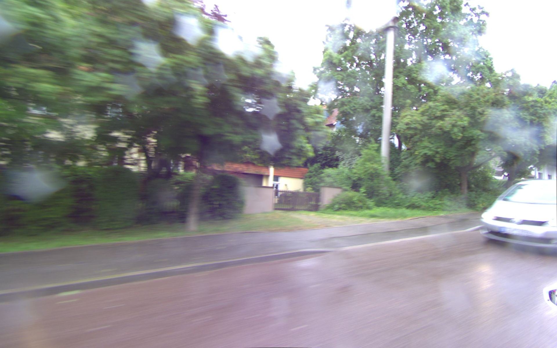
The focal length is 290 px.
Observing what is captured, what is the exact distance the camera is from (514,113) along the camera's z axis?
11.5 m

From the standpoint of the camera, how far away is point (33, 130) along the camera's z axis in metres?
4.94

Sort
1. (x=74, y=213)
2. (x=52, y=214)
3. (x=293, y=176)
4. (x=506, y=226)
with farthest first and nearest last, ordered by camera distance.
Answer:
(x=293, y=176) > (x=74, y=213) > (x=52, y=214) > (x=506, y=226)

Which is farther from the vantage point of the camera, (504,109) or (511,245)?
(504,109)

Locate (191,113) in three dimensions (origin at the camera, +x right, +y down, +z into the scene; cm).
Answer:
(-185, -126, 594)

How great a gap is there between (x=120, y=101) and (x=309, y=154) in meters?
6.13

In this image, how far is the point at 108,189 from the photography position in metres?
7.92

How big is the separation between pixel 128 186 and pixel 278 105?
4845 mm

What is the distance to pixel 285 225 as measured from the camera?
797 centimetres

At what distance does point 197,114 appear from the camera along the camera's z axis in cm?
602

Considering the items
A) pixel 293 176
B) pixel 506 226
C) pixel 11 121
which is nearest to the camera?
pixel 11 121

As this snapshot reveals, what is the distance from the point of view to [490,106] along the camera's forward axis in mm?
11840

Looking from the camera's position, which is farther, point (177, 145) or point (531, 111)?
point (531, 111)

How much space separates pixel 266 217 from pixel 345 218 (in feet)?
9.40

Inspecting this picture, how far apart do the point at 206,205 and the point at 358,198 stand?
7.10 metres

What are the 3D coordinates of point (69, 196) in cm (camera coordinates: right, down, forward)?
(-565, 52, 763)

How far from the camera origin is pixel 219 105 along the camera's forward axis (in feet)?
21.8

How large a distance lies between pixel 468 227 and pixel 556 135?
10.4 meters

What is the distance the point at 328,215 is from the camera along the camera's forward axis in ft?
36.3

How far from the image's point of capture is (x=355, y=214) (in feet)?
38.0

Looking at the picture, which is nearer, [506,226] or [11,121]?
[11,121]

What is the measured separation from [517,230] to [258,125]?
7138 millimetres

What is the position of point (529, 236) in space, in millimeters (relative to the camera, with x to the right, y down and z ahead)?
(5641, 1308, 6464)
